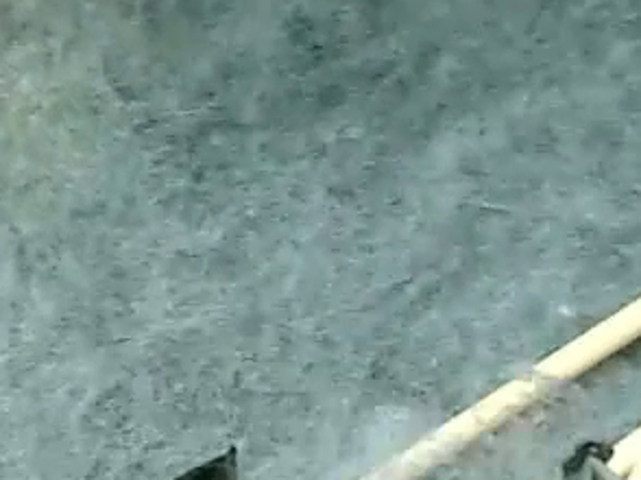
(1) i need the depth for the spot at pixel (321, 413)
Solution: Approximately 18.9 cm
(2) Is the gap between the camera and the spot at pixel (609, 36) smaller than 12 cm?
Solution: No
(3) In three-dimensional space, how far apart are the spot at pixel (609, 36) and the spot at pixel (308, 452)?
Solution: Approximately 9.3 cm
(4) Find the real distance, not the image one, between the spot at pixel (304, 171) and the spot at pixel (162, 158).
Solution: Approximately 2.8 cm
